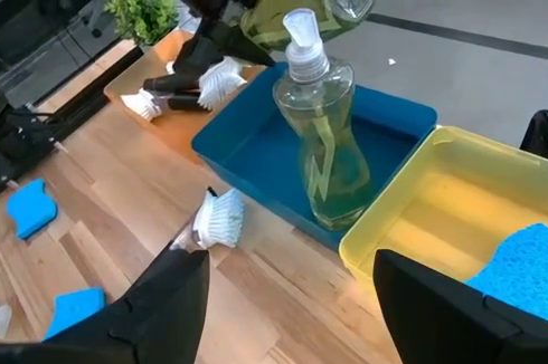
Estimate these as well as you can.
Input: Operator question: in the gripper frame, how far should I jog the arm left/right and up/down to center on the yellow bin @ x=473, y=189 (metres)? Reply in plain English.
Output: The in-plane displacement from the gripper axis to the yellow bin @ x=473, y=189 amounts to 0.218 m right and 0.070 m down.
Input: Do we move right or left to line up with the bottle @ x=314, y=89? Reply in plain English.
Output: The lateral correction needed for the bottle @ x=314, y=89 is to the right.
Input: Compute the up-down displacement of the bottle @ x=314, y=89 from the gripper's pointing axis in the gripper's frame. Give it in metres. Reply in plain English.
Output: The vertical component of the bottle @ x=314, y=89's offset from the gripper axis, in the wrist image, is 0.039 m up.
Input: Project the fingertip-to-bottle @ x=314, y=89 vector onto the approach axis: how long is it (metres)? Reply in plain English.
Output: Moving straight along its axis, the tool tip reaches the level of the bottle @ x=314, y=89 after 0.175 m.
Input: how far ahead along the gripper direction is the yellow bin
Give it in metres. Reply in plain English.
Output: Along the tool axis, the yellow bin sits beyond the tool tip by 0.278 m.
